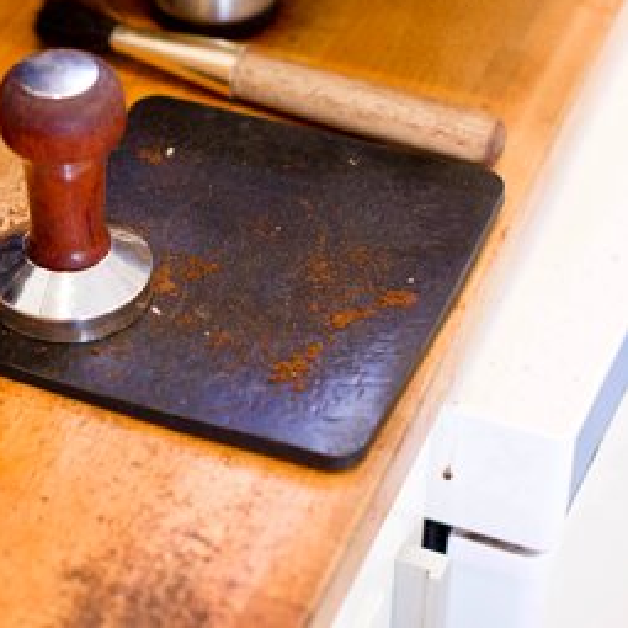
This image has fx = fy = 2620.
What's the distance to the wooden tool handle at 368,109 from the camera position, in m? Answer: 0.972 m
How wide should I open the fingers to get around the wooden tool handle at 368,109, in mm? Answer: 19 mm
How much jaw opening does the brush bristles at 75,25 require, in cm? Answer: 1.8 cm
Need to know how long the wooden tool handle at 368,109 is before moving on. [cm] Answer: 10.4 cm
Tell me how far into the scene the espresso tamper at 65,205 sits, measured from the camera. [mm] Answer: 874 mm
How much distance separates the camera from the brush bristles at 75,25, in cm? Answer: 103.5 cm
